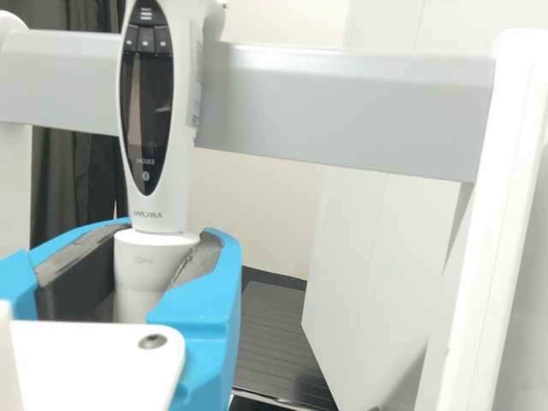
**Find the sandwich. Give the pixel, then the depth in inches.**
not in the image

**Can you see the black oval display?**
yes

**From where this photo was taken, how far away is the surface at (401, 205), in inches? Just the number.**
11.3

